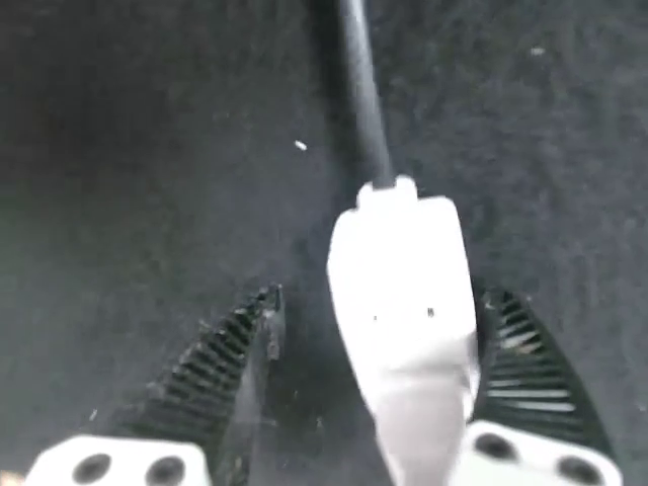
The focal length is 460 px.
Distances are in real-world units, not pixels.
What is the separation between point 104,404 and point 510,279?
0.427 feet

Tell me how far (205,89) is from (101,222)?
0.045 m

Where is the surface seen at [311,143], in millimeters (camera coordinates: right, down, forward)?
(-2, -21, 103)

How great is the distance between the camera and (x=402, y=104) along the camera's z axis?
0.322 feet

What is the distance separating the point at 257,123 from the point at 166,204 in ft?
0.103

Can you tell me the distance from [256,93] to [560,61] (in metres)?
0.062

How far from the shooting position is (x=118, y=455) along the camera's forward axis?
2.88 inches

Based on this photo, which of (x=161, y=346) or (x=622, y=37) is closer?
(x=622, y=37)

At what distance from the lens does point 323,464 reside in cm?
15.7

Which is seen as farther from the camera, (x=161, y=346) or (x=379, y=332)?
(x=161, y=346)

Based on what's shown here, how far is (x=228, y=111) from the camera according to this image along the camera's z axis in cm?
10.1

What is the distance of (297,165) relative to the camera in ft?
0.349

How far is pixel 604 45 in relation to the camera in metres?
0.090

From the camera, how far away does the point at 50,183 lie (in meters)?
0.113

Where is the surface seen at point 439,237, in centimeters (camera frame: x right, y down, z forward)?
(2.5, 0.0, 9.5)

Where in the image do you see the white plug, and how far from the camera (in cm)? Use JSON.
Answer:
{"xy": [405, 273], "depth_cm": 9.6}

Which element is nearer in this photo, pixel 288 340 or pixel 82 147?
pixel 82 147

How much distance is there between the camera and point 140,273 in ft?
0.406
